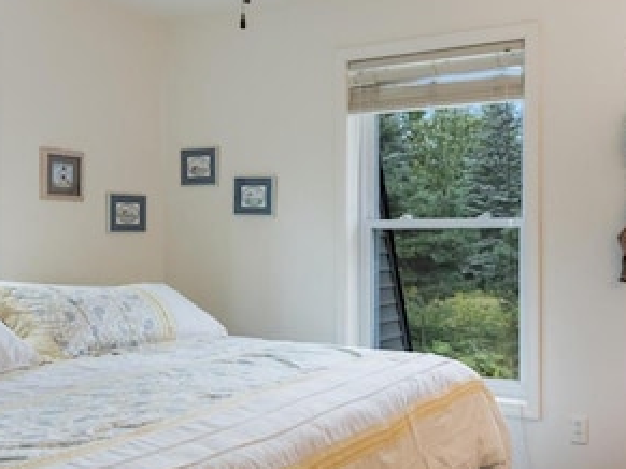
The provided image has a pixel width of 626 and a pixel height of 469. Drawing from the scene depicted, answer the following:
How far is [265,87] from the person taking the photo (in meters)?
3.89

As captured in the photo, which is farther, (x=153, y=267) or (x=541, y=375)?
(x=153, y=267)

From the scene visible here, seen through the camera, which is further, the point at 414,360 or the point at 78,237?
the point at 78,237

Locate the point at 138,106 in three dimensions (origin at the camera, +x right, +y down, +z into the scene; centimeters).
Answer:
(-98, -73, 414)

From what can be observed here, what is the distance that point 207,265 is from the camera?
412 cm

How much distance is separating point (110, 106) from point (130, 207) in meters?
0.56

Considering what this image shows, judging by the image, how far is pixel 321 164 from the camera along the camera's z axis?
3689 millimetres

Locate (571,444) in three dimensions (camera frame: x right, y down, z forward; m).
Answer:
(1.13, 0.92, 3.00)

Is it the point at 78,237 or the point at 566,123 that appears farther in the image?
the point at 78,237

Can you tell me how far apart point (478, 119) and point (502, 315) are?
951mm

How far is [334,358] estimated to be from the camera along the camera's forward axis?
2.65 meters

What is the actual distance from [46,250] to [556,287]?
96.3 inches

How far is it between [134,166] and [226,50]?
2.75ft

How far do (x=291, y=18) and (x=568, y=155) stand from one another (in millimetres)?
1676

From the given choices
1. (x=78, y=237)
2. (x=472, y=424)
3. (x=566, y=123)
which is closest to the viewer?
(x=472, y=424)

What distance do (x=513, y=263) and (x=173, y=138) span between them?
2125 mm

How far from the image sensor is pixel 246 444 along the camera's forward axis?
1.68 meters

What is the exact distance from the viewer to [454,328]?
346cm

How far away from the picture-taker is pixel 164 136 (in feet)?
14.0

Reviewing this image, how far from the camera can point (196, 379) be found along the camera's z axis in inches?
91.8

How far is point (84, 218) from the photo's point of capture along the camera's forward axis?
3.83m

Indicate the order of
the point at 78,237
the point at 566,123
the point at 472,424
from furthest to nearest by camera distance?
the point at 78,237, the point at 566,123, the point at 472,424

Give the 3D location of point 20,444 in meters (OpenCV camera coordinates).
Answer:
(-0.64, 0.47, 1.64)
